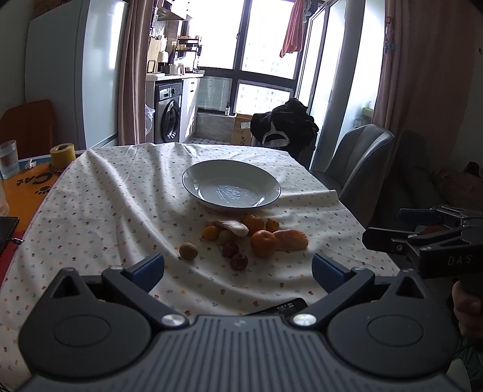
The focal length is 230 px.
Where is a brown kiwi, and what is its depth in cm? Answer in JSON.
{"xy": [188, 251], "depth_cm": 31.5}
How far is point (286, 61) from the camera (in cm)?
248.6
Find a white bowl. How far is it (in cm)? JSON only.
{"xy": [231, 187], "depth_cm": 51.1}
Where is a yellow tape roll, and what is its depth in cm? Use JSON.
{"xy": [62, 154], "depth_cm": 48.0}
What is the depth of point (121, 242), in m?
0.32
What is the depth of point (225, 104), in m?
2.95
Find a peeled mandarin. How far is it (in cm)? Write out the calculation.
Pixel: (291, 240)
Edge pixels: (289, 228), (291, 250)
Apparent size = √((291 − 289)² + (250 − 228)²) = 22 px
True size ≈ 3.8 cm
Distance from the camera = focal length × true size / apparent size = 230 × 3.8 / 22 = 39.7 cm
